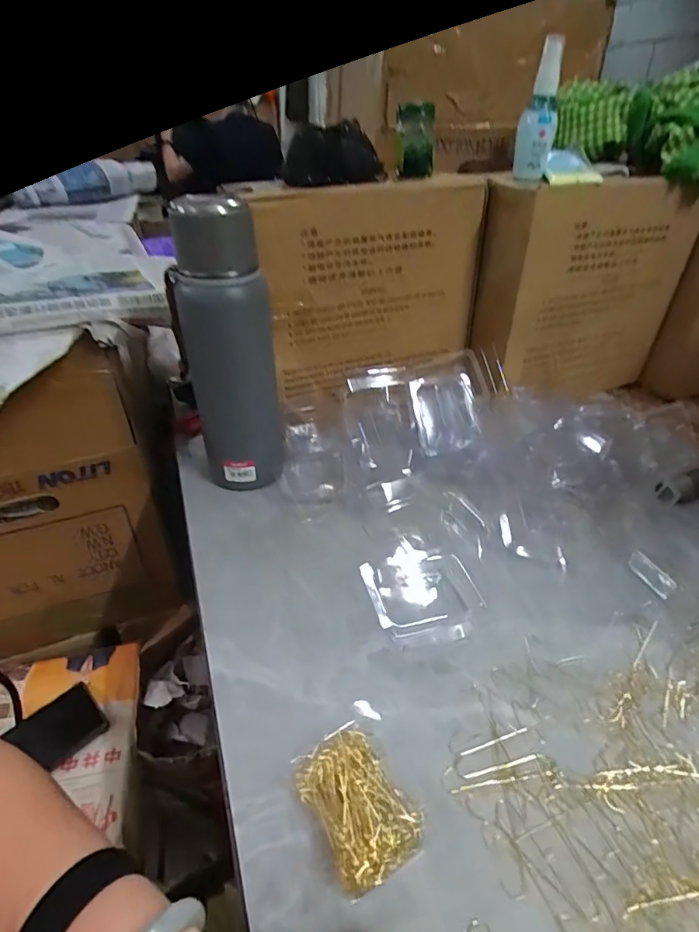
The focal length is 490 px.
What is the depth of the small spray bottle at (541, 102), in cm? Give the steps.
Opposite edges: (555, 33), (526, 180)
Actual size ≈ 15.6 cm
Apparent size = √((555 − 526)² + (180 − 33)²) = 150 px
Distance = focal length × actual size / apparent size = 490 × 15.6 / 150 = 51.0 cm
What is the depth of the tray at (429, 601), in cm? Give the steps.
Opposite edges: (402, 542), (455, 641)
Actual size ≈ 9.4 cm
Apparent size = √((455 − 402)² + (641 − 542)²) = 112 px
Distance = focal length × actual size / apparent size = 490 × 9.4 / 112 = 41.1 cm
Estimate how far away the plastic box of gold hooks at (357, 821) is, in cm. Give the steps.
Opposite edges: (314, 747), (397, 870)
Actual size ≈ 8.5 cm
Apparent size = √((397 − 314)² + (870 − 747)²) = 148 px
Distance = focal length × actual size / apparent size = 490 × 8.5 / 148 = 28.1 cm
